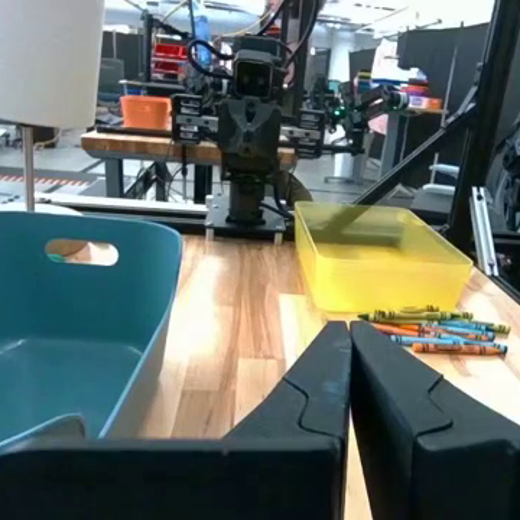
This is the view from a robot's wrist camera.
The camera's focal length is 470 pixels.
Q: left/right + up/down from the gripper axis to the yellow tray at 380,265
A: right: 69 millimeters; down: 123 millimeters
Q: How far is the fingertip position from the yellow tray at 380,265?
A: 417 millimeters
